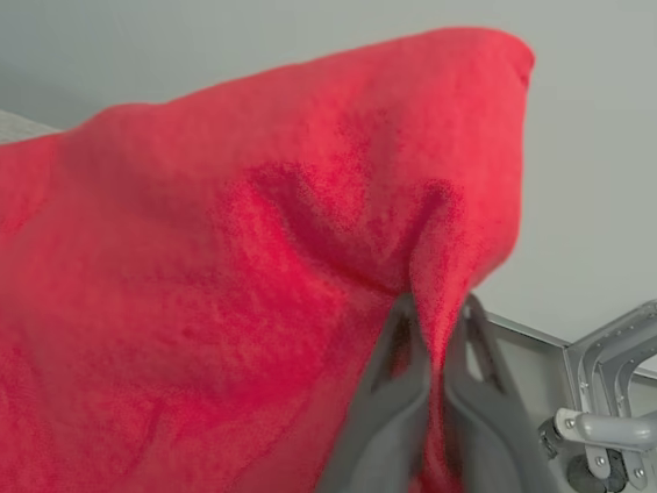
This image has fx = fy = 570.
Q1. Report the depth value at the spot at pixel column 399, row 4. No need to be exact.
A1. 0.45m

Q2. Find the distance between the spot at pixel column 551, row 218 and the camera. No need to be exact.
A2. 0.63m

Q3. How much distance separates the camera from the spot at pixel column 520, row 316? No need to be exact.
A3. 0.81m

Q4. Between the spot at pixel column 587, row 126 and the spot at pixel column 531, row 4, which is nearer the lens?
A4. The spot at pixel column 531, row 4

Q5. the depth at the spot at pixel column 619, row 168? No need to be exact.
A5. 0.56m

